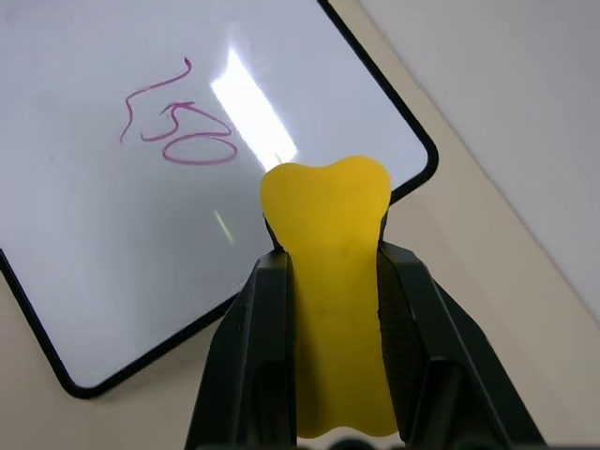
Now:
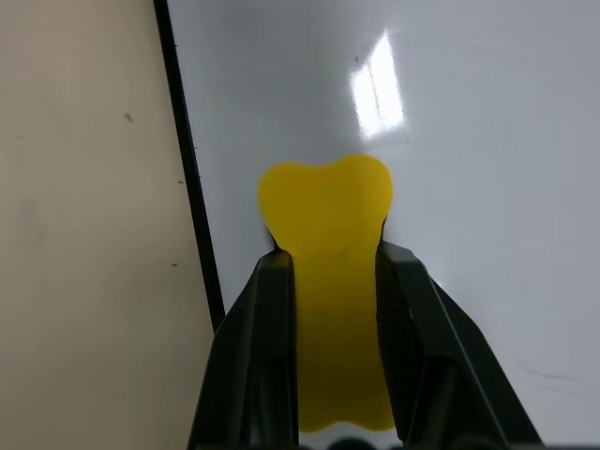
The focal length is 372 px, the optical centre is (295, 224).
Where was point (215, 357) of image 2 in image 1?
on the gripper
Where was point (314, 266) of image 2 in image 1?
moved
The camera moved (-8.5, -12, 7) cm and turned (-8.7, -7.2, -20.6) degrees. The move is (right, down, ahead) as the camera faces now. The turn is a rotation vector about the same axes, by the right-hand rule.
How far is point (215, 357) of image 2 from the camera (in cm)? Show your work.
Same point in image 1: it moves with the camera, so can't triangulate
Depth ≈ 6.3 cm
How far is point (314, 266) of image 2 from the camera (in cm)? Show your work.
Same point in image 1: it moved, so can't triangulate
Depth ≈ 8.8 cm
